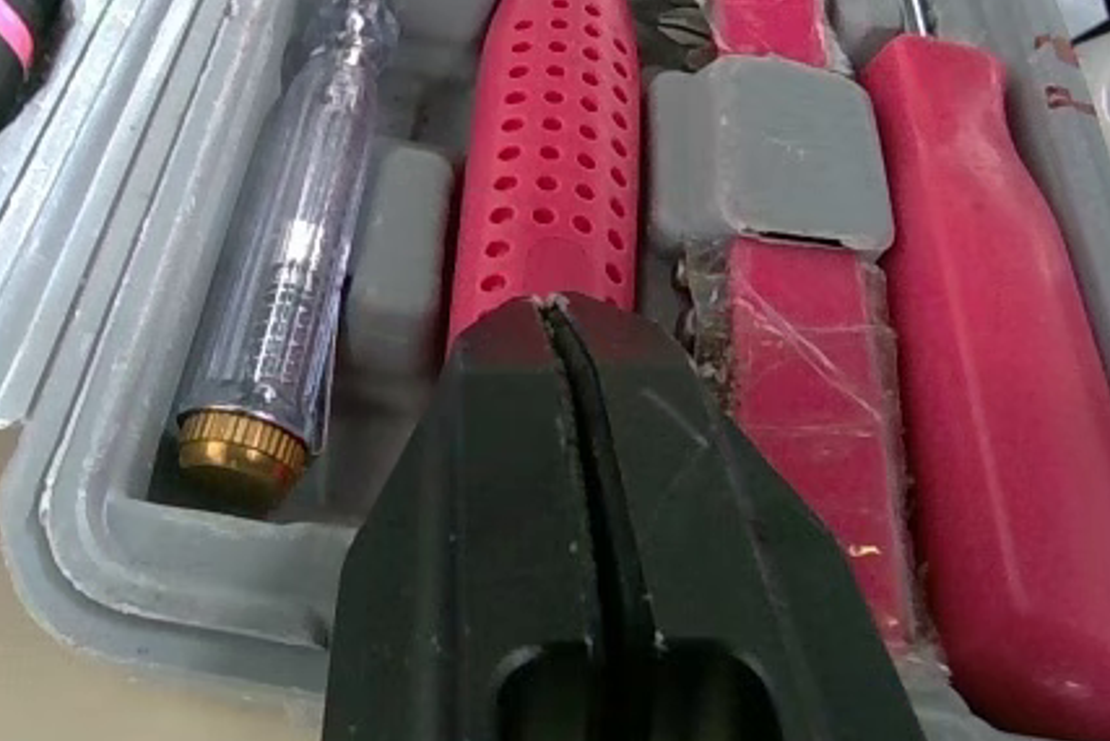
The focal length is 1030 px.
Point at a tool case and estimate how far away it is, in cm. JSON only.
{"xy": [53, 321], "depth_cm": 9.7}
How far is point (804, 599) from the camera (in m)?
0.06
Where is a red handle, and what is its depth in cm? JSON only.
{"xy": [1054, 607], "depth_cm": 9.1}
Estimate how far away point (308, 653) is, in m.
0.08
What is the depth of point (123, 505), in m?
0.09
